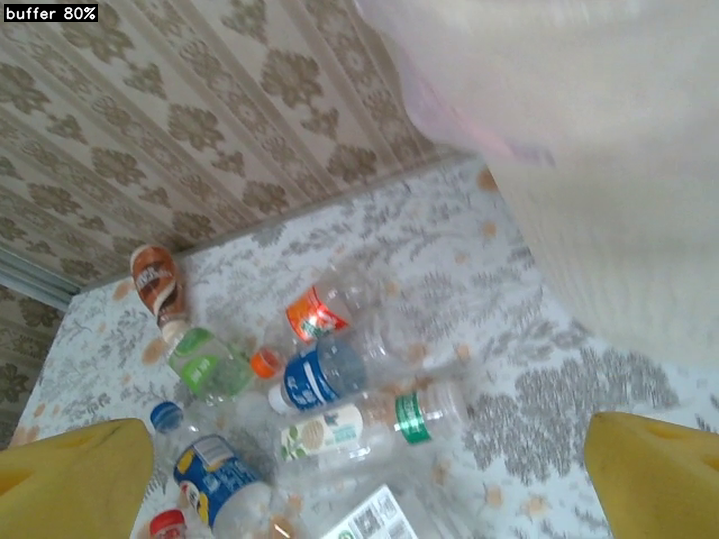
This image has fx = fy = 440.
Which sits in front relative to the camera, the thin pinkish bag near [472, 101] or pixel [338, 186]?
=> The thin pinkish bag near [472, 101].
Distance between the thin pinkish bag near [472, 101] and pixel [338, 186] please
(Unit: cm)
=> 44.7cm.
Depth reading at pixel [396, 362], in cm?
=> 41.3cm.
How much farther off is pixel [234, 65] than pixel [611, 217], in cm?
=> 27.5cm.
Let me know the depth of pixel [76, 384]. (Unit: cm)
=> 65.0cm.
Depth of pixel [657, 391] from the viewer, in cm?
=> 30.9cm.
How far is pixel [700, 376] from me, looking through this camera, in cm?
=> 30.1cm.
